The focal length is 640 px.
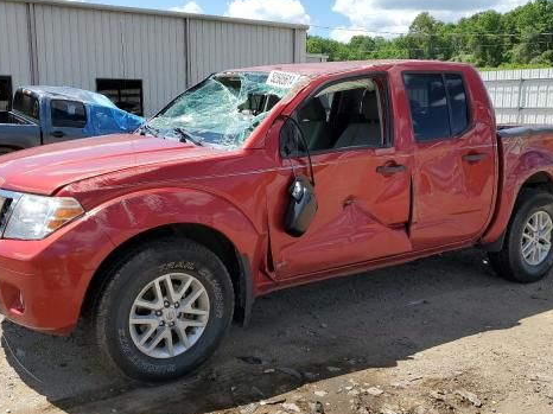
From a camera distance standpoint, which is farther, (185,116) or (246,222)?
(185,116)

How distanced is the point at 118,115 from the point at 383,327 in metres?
7.66

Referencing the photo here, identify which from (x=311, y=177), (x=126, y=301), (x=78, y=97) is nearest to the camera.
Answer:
(x=126, y=301)

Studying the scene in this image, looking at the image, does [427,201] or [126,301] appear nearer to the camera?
[126,301]

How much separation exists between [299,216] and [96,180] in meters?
1.26

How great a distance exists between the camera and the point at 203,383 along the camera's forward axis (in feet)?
12.3

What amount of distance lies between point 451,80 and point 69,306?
11.4 feet

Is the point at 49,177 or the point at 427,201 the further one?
the point at 427,201

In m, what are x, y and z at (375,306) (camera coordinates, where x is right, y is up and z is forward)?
(0.80, -0.80, 5.14)

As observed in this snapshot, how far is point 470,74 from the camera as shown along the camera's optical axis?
5.34m

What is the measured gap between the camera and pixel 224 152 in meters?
3.96

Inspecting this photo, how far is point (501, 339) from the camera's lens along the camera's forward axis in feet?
14.7

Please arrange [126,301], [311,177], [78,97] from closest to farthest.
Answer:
[126,301]
[311,177]
[78,97]

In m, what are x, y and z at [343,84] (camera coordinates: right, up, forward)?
(0.48, 0.87, 4.58)

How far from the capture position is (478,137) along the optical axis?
17.0 ft

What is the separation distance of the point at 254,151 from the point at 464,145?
1.94 meters

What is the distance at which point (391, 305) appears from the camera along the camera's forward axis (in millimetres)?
5172

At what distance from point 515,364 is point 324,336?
1.27 m

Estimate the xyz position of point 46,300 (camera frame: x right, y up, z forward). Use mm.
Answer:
(-1196, -488, 3312)

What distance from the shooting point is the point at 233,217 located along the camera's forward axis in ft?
12.5

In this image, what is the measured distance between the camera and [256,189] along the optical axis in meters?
3.93

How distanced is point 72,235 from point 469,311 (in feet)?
10.5

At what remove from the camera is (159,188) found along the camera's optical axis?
3581mm
